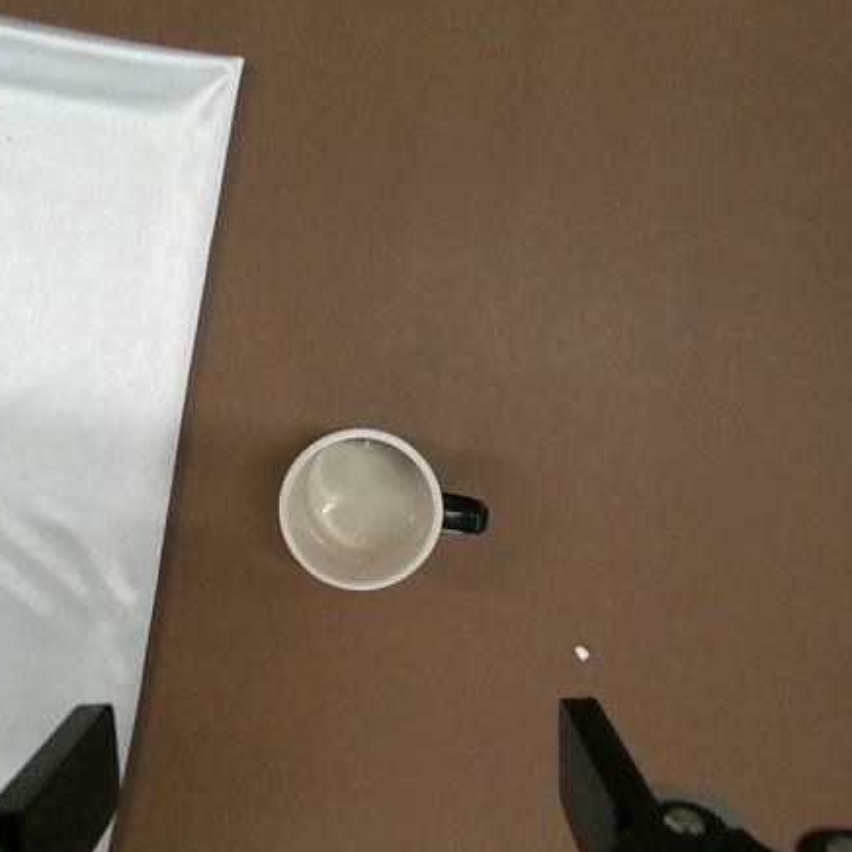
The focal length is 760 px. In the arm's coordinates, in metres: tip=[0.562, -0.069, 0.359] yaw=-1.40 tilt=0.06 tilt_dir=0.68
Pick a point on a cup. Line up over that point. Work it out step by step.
Cup: pixel (366, 507)
Going straight down, the gripper lands at: (385, 492)
Offset right in the image ≈ -0.013 m
Offset up in the image ≈ -0.010 m
Image right, in the arm's axes = (cos(yaw), sin(yaw)) = (cos(-1.40), sin(-1.40)) = (0.170, -0.985)
Image up, in the arm's axes = (-sin(yaw), cos(yaw)) = (0.985, 0.170)
Move = offset right × image right + offset up × image up = -0.013 × (0.170, -0.985) + (-0.010) × (0.985, 0.170) = (-0.012, 0.011) m
Goal = tip + move = (0.562, -0.069) + (-0.012, 0.011) = (0.550, -0.058) m
Length of the move = √((-0.012)² + 0.011²) = 0.016 m
Already lined up (within 0.02 m)? 0.016 < 0.02, so yes
